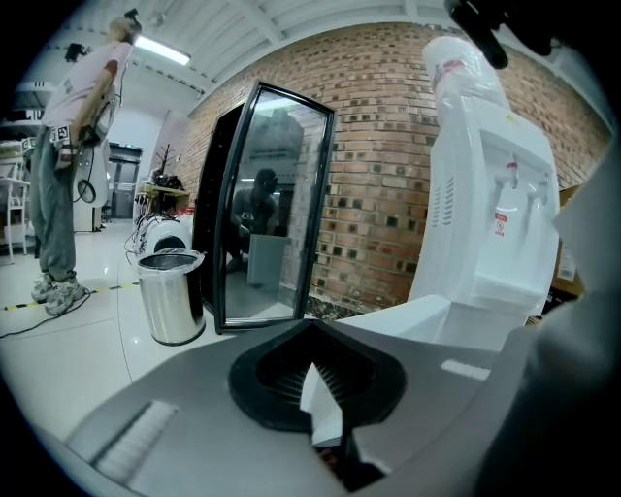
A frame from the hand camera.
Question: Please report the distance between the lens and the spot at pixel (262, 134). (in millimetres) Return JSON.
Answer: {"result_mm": 443}

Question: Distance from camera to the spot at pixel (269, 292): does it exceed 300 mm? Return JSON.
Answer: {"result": true}

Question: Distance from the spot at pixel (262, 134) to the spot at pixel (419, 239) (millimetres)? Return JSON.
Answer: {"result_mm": 747}

